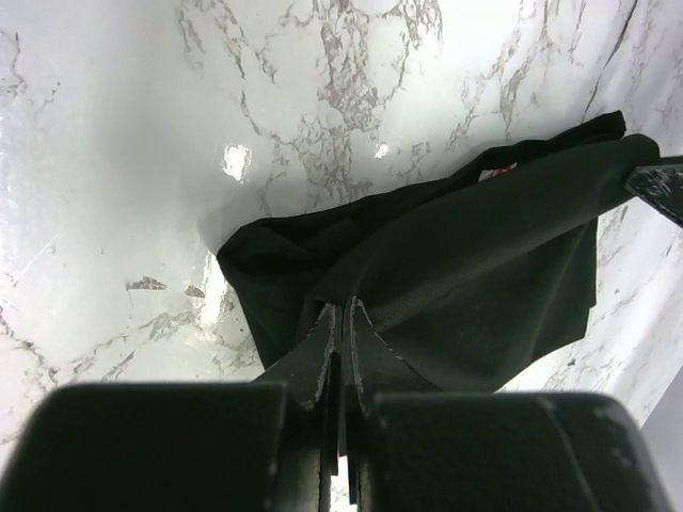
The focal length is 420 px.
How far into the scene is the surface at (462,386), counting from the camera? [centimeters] ~27.1 cm
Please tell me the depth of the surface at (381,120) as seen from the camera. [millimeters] ~194 mm
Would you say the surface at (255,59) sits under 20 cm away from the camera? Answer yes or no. Yes
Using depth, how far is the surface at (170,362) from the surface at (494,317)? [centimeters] ~19.2 cm
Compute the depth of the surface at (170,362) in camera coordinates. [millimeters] ~194 mm
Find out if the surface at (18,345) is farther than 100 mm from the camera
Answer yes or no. Yes
